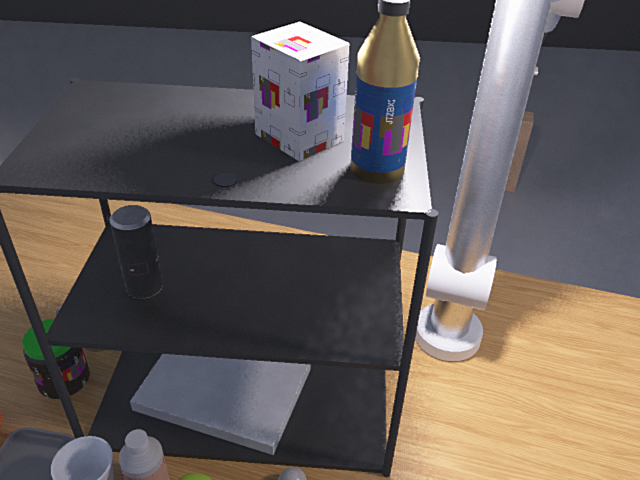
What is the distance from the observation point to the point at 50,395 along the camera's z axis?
1057 millimetres

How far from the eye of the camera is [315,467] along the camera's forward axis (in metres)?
0.981

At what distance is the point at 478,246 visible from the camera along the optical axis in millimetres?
1029

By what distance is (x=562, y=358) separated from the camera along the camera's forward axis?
1169 mm

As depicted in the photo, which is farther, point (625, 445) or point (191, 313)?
point (625, 445)

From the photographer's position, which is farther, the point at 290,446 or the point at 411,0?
the point at 411,0

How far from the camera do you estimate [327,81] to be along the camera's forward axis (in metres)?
0.691

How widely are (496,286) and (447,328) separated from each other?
23.6 centimetres

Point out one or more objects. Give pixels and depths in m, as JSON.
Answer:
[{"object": "bottle", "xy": [142, 458], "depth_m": 0.871}]

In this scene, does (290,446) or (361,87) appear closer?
(361,87)

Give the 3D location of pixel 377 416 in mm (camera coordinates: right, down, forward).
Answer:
(97, 296, 1047)

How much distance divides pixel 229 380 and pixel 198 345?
0.833 ft

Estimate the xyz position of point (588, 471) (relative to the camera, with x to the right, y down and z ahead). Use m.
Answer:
(0.426, 0.368, 0.990)

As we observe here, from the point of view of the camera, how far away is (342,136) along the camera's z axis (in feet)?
2.483

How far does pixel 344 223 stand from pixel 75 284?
5.474 feet

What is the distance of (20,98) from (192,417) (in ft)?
9.300

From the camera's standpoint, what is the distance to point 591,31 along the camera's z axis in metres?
3.928

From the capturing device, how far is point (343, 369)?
3.683 ft
